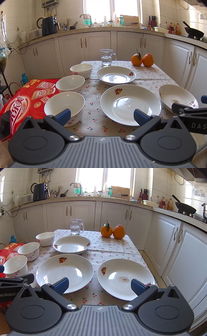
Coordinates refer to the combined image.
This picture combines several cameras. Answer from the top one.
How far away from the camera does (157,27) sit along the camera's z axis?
1.059 metres

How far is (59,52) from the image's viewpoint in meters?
1.275

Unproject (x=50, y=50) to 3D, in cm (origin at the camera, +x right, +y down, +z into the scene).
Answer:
(-79.9, -55.2, 125.1)

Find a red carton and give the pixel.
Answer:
(19, 102)

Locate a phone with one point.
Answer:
[6, 124]

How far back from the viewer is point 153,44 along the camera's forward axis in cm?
117.8

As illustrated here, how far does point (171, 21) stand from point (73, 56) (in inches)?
71.29

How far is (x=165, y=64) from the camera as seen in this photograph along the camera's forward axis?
1217mm

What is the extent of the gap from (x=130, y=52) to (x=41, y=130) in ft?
4.602

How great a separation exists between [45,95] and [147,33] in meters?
1.358

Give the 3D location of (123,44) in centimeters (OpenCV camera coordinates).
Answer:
(29.6, -58.7, 121.7)

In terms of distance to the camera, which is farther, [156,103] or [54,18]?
[54,18]

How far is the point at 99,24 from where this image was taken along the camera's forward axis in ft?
4.798

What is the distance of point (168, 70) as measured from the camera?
1.168 m

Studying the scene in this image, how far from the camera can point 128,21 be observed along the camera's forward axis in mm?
1358

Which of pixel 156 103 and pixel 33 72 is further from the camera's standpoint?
pixel 33 72

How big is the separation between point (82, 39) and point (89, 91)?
107.7 cm

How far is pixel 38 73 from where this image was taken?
4.752ft

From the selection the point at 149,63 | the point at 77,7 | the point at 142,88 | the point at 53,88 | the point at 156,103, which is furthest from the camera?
the point at 77,7
